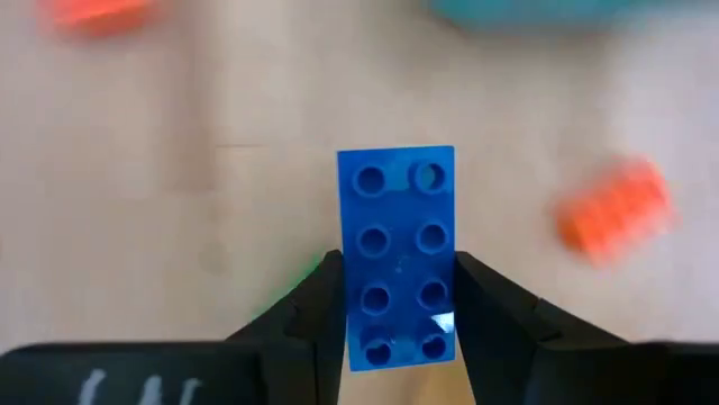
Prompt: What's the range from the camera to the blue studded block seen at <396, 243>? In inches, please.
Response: 3.8 inches

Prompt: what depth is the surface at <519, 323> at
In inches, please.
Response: 2.5 inches

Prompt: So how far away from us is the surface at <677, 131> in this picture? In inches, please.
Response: 9.8 inches

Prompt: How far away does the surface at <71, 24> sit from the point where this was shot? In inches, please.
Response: 5.9 inches

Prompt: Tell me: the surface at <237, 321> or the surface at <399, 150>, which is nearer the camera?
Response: the surface at <399, 150>

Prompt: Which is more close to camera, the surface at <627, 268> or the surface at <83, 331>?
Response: the surface at <83, 331>

